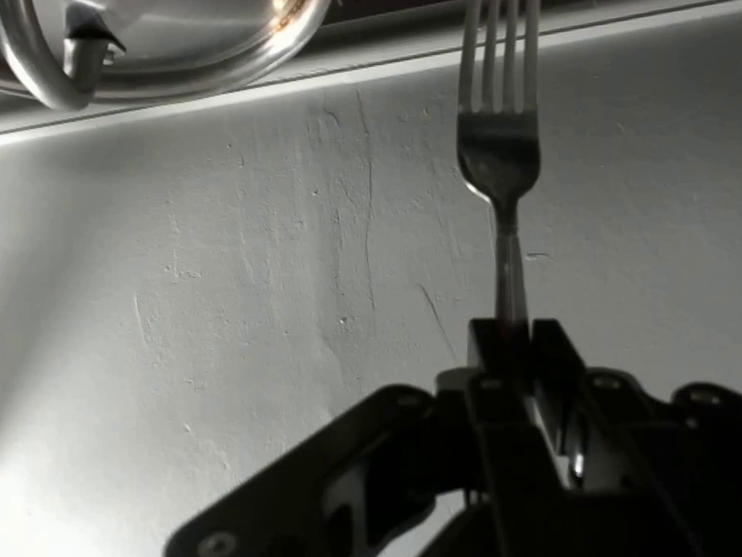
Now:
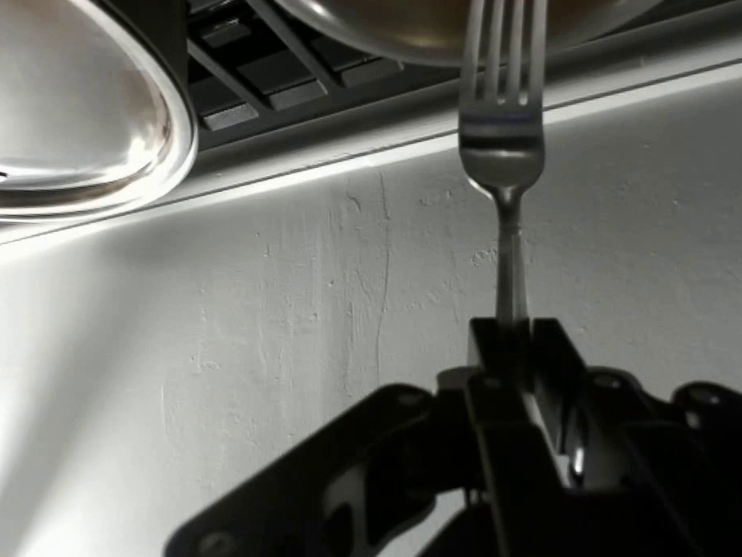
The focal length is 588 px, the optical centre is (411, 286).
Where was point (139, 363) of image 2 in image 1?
[104, 275]
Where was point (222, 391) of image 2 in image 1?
[206, 297]
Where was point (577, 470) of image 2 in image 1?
on the gripper
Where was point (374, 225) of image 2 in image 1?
[354, 138]
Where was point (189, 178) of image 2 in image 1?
[148, 86]
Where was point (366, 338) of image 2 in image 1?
[355, 241]
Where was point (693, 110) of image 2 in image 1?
[632, 49]
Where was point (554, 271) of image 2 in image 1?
hidden
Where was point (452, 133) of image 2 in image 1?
[428, 56]
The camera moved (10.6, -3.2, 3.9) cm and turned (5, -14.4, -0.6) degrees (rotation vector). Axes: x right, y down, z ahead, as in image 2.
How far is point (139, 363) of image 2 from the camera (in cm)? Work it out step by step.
Match in image 1: (104, 275)
Lens distortion: small
Corrected for the turn = (104, 275) rotated by (-5, 14.4, 0.6) degrees = (273, 323)
Shift in x = 273 - 139 = 134 px
Pixels from centre = 273 - 411 = -138 px
Depth = (focal length · move right - pixels from centre · move ahead) / shift = (588 · 10.6 - (-138) · 3.9) / 134 = (6232.8 - (-538.2)) / 134 = 6771 / 134 = 50.5 cm
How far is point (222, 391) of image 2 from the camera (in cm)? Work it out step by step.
Match in image 1: (206, 297)
Lens distortion: small
Corrected for the turn = (206, 297) rotated by (-5, 14.4, 0.6) degrees = (361, 346)
Shift in x = 361 - 222 = 139 px
Pixels from centre = 361 - 411 = -50 px
Depth = (focal length · move right - pixels from centre · move ahead) / shift = (588 · 10.6 - (-50) · 3.9) / 139 = (6232.8 - (-195)) / 139 = 6427.8 / 139 = 46.2 cm
